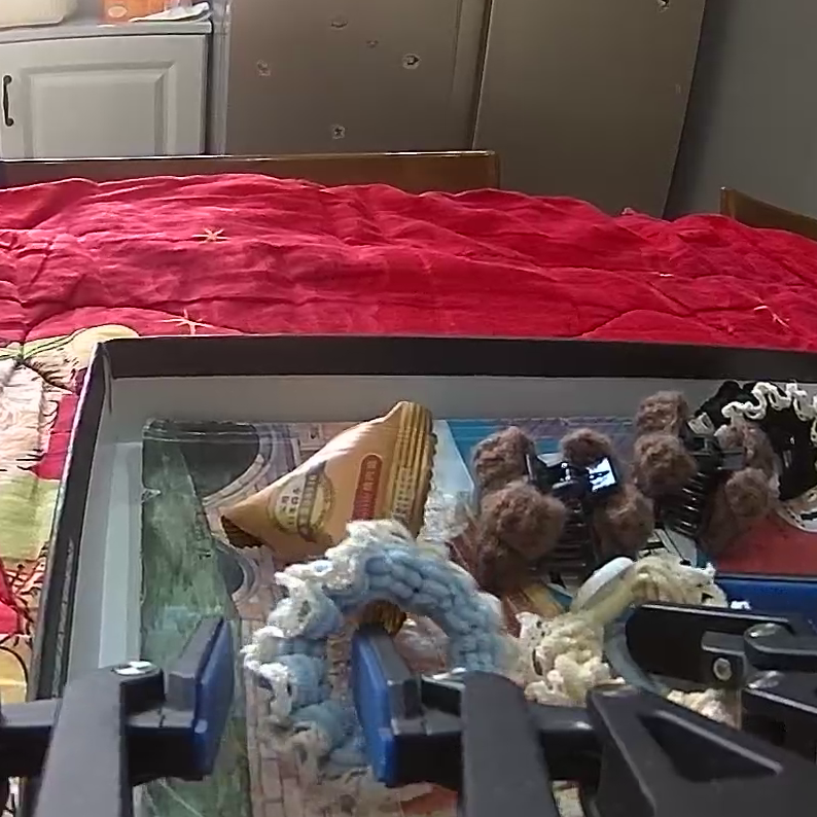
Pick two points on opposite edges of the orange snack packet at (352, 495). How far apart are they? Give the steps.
Real size ≈ 5.6 cm
Endpoints: (249, 546), (434, 455)
Apparent size = √((434 − 249)² + (546 − 455)²) = 206 px
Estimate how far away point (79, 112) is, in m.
1.483
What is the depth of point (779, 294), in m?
0.439
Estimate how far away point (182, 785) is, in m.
0.154
